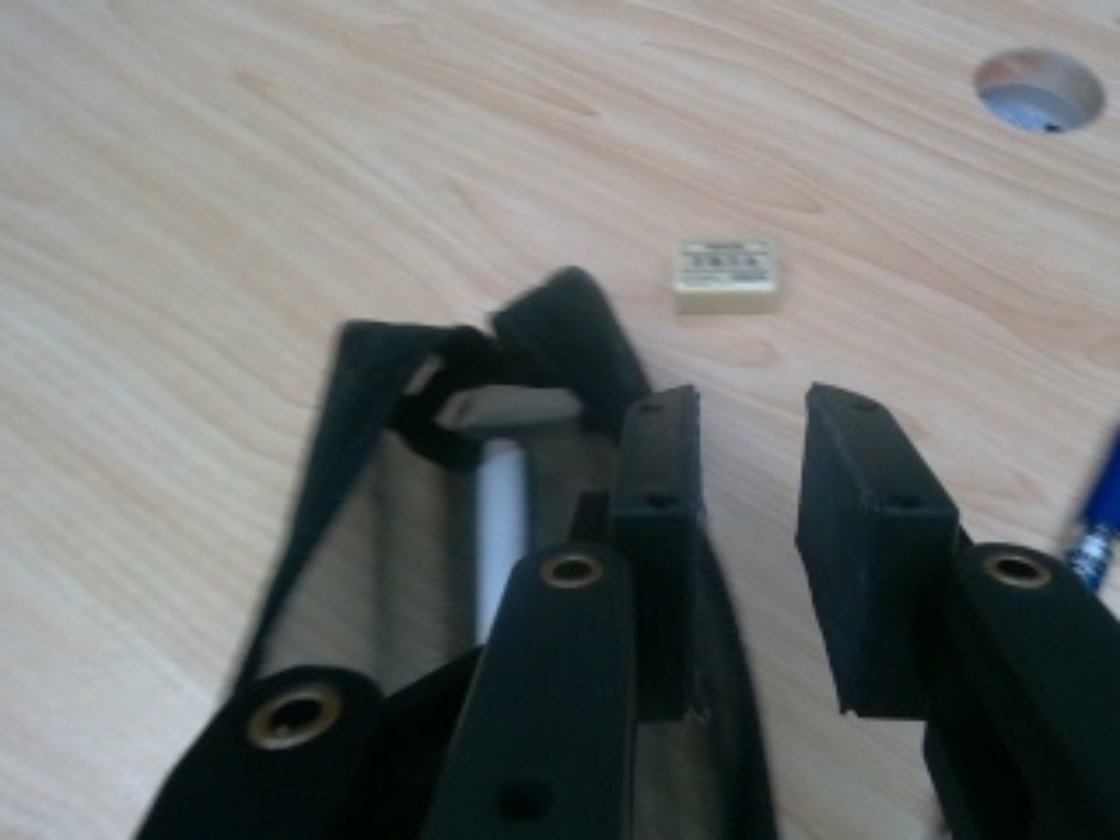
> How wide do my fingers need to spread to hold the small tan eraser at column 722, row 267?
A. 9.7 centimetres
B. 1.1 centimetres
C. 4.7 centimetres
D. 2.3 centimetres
D.
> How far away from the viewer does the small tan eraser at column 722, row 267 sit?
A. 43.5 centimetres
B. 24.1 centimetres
B.
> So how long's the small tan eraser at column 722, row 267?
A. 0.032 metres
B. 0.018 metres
A.
